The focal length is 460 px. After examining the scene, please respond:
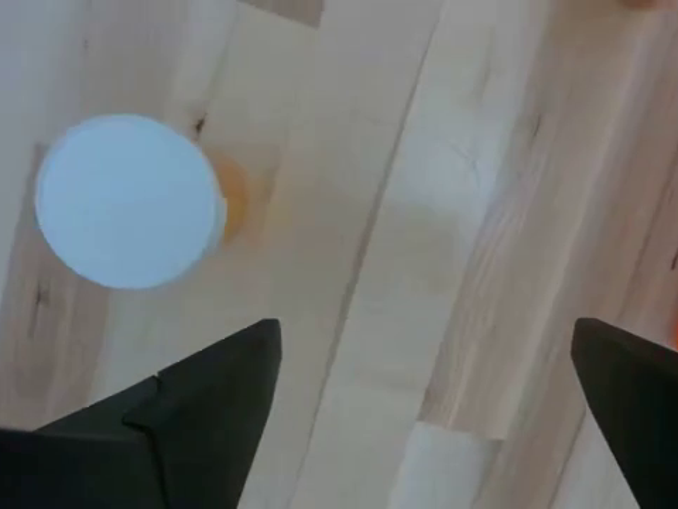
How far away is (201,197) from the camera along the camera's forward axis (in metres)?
0.12

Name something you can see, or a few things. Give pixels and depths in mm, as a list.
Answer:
- white cap (129, 201): 123 mm

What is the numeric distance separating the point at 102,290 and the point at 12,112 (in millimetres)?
74

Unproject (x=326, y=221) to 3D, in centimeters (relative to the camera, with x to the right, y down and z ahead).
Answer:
(-0.4, -1.4, 19.0)

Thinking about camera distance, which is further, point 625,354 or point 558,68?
point 558,68

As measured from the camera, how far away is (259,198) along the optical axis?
0.19m

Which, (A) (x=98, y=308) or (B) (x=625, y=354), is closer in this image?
(B) (x=625, y=354)

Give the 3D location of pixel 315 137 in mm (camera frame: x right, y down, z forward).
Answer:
(-9, -47, 185)

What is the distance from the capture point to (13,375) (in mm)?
198

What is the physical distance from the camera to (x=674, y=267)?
19.4 cm

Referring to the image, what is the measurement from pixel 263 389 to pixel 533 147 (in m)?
0.15

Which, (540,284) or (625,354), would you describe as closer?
(625,354)

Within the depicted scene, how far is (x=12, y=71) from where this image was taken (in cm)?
18.1

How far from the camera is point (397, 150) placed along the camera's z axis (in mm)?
186

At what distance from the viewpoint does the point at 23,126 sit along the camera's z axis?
18.4cm

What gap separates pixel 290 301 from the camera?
19.4 centimetres

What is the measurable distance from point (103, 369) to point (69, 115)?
101 mm

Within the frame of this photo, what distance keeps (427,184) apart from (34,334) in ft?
0.56
